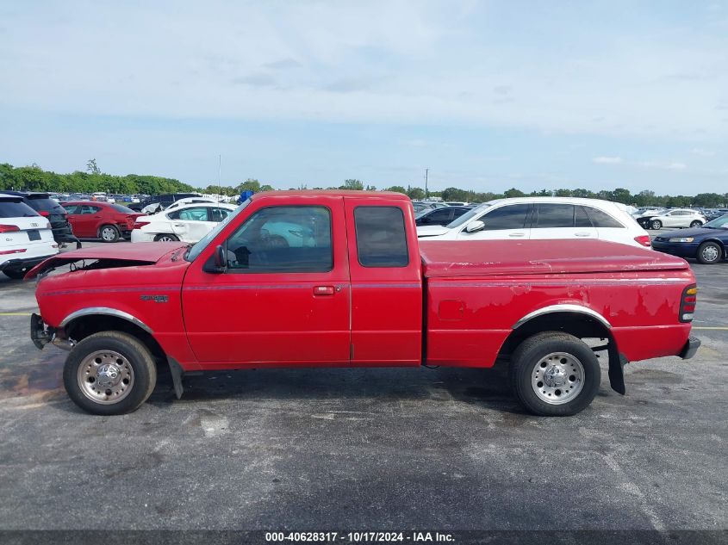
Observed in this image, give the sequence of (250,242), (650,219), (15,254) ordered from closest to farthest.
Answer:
(250,242)
(15,254)
(650,219)

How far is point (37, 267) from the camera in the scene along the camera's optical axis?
4.93m

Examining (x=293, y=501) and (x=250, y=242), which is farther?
(x=250, y=242)

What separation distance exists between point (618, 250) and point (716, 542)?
284 centimetres

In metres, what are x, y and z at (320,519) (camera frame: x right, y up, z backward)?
(-0.25, -1.43, -3.28)

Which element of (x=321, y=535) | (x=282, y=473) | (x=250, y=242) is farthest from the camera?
(x=250, y=242)

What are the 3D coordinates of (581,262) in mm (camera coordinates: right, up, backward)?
(1773, 84, -4625)

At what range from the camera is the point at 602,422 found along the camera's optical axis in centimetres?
471

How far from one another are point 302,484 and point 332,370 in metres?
2.37

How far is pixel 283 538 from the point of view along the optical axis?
3.11 meters

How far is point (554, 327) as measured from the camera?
4.96 metres

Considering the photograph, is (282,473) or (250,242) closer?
(282,473)

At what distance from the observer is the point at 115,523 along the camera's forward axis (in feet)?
10.6

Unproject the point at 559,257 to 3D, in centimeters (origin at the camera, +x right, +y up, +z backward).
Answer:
(167, 12, -483)

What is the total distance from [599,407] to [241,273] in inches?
131

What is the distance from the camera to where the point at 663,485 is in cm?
371

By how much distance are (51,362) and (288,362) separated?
10.3ft

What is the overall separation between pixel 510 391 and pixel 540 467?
5.08ft

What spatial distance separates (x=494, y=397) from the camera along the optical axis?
17.3 feet

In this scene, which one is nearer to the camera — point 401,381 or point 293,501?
point 293,501

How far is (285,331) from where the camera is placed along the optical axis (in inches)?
178

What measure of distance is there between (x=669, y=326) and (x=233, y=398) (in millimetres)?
3814

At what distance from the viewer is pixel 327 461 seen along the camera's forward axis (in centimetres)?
396
